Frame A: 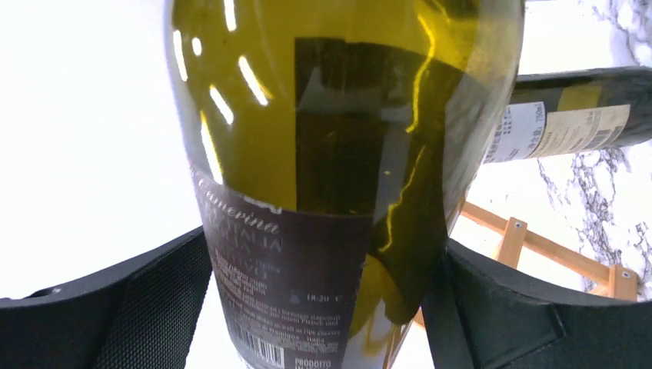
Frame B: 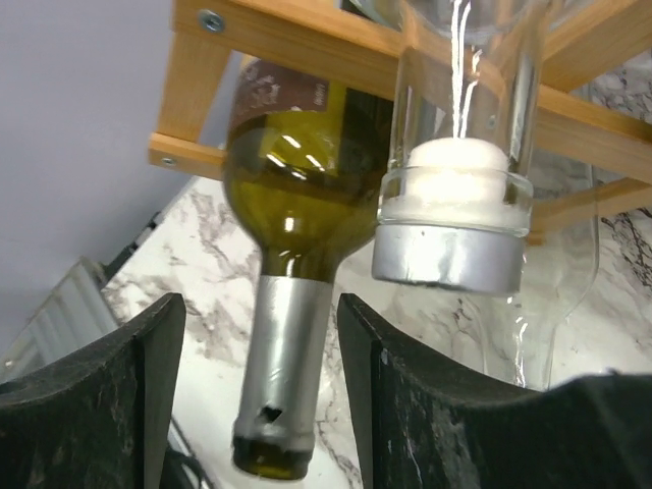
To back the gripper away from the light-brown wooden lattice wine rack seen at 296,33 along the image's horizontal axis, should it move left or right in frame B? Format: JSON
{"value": "left"}
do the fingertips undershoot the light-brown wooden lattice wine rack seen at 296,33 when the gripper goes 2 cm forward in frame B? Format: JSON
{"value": true}
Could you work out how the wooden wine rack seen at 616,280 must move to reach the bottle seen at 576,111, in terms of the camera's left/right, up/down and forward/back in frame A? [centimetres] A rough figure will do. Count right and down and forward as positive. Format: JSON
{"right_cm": -9, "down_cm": -15, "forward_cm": -7}
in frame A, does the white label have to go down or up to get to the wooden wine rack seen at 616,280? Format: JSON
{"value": "down"}
